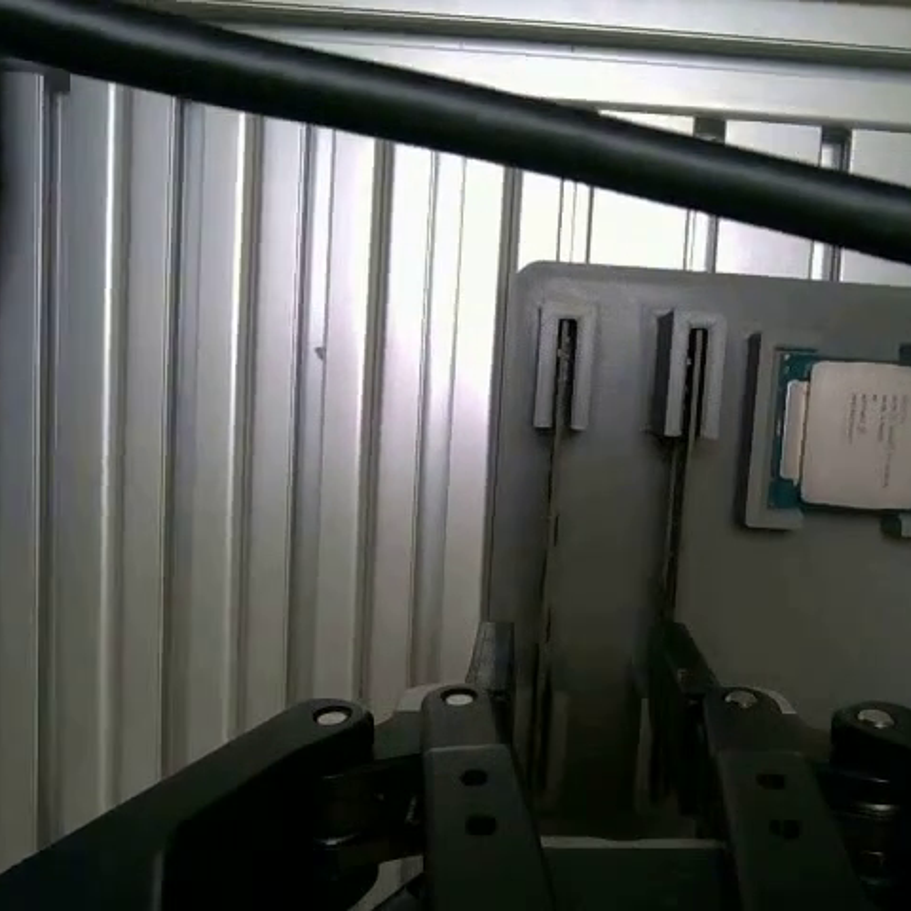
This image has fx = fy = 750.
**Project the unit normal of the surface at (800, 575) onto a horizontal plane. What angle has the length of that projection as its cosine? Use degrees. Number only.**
89

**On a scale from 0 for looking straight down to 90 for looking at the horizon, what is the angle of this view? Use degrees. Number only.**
6

